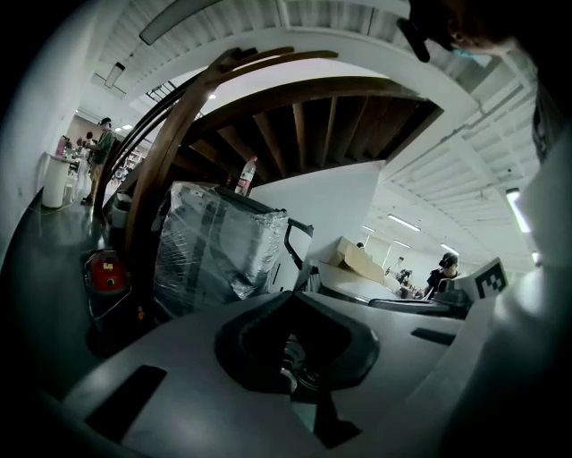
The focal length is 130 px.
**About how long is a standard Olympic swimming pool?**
50 metres

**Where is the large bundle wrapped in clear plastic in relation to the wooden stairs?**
The plastic-wrapped bundle is underneath the wooden stairs.

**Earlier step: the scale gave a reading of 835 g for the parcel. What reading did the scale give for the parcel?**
835 g

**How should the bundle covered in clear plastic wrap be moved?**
Support it from underneath and avoid pulling on the plastic, which could tear.

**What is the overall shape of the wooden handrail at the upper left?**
The handrail is a long, curved strip.

**Please compute the straight-line distance between the bottle @ x=248, y=176 and the point at x=330, y=155. Measure in m. Answer in JSON.**
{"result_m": 1.404}

